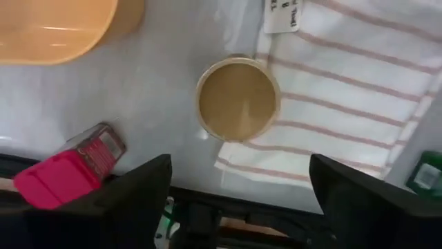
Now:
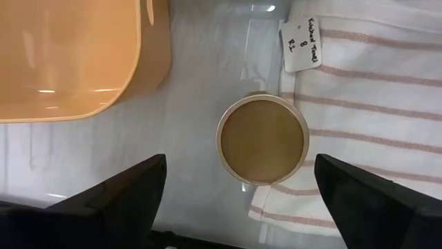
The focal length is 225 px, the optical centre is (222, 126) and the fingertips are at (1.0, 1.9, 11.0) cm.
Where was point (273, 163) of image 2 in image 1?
[245, 124]
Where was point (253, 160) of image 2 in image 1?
[228, 121]
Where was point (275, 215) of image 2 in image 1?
[239, 166]
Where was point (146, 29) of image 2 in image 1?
out of view
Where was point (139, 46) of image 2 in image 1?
out of view
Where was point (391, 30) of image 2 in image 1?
[368, 4]
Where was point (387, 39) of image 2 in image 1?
[363, 12]
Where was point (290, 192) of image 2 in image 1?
[254, 147]
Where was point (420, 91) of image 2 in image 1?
[378, 66]
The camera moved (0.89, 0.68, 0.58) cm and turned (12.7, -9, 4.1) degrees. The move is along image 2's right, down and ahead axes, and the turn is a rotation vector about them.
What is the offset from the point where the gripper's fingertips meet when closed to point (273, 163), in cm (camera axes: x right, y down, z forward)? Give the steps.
Match in image 1: (245, 124)
Lens distortion: small
Without the rotation = (245, 124) rotated by (-12.7, 9, -4.1) degrees = (284, 172)
Parallax in x = 284 - 273 = 11 px
Pixels from centre = 284 - 222 = 62 px
Depth = (focal length * move right - pixels from centre * move ahead) / parallax = (225 * 0.89 - 62 * 0.58) / 11 = (200.25 - 35.96) / 11 = 164.29 / 11 = 14.9 cm
Right of the camera = (x - centre x) * depth / focal length = (273 - 222) * 14.9 / 225 = 3.4 cm
Down from the camera = (y - centre y) * depth / focal length = (163 - 126) * 14.9 / 225 = 2.5 cm
From the fingertips = (right, down, depth) - fingertips = (3.4, 2.5, 14.9) - (1.0, 1.9, 11.0) = (2.4, 0.6, 3.9) cm
If I closed now, would that point be between the fingertips? no
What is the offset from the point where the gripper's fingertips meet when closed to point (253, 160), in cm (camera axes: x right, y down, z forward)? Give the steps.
Match in image 1: (228, 121)
Lens distortion: small, but the parallax is too slight for a reliable depth
Estimated depth: about 14.6 cm
Right of the camera = (x - centre x) * depth / focal length = (253 - 222) * 14.6 / 225 = 2.0 cm
Down from the camera = (y - centre y) * depth / focal length = (160 - 126) * 14.6 / 225 = 2.2 cm
From the fingertips = (right, down, depth) - fingertips = (2.0, 2.2, 14.6) - (1.0, 1.9, 11.0) = (1.0, 0.3, 3.6) cm
If I closed now, would that point be between the fingertips? no
